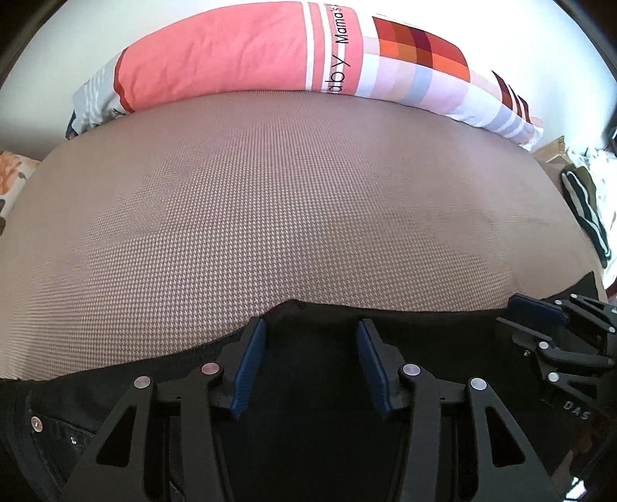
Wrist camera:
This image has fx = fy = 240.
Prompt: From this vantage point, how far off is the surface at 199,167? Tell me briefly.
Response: That's 18.4 centimetres.

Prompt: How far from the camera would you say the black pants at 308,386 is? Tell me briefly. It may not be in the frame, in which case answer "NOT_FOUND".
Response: Maybe 10.9 centimetres.

